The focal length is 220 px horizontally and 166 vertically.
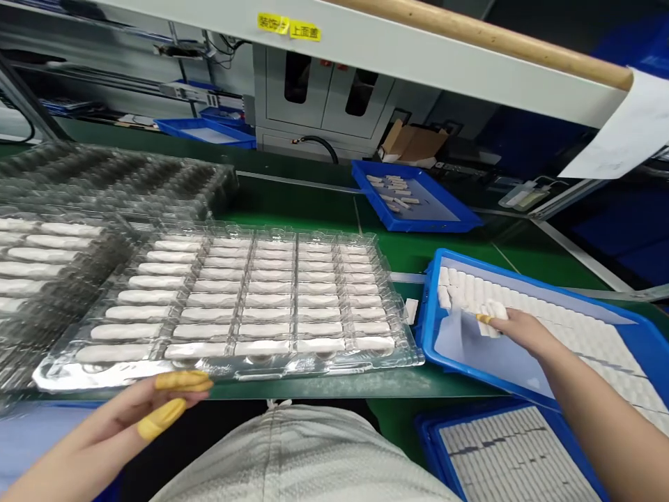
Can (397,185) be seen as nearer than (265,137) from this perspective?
Yes

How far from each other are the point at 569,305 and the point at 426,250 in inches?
16.91

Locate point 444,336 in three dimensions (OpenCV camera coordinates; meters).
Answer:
(0.222, 0.230, 0.444)

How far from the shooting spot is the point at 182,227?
1.452 feet

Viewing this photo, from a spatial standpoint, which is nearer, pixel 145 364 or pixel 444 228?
pixel 145 364

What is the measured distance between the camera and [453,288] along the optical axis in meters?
0.590

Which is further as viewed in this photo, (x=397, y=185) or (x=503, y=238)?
(x=503, y=238)

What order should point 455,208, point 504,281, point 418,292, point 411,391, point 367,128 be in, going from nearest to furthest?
point 411,391
point 418,292
point 504,281
point 455,208
point 367,128

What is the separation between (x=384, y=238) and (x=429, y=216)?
0.819 ft

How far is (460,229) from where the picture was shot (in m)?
0.796

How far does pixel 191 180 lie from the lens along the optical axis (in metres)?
0.617

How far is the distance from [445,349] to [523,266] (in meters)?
1.320

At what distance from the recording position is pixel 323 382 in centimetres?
37.1

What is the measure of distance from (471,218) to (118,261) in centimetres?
103.7

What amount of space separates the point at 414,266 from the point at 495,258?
0.450m

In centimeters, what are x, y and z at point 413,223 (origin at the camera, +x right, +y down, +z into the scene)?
(25.9, -12.0, 72.2)

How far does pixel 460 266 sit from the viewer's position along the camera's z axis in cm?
62.4

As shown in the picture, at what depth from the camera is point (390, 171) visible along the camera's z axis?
105.7 cm

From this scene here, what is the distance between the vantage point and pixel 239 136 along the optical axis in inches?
58.36

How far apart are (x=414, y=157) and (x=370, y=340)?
126.4cm

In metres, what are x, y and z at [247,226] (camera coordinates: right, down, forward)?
(-0.198, -0.073, 0.486)

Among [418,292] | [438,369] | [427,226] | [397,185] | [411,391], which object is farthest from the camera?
[397,185]

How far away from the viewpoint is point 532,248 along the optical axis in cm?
115.4
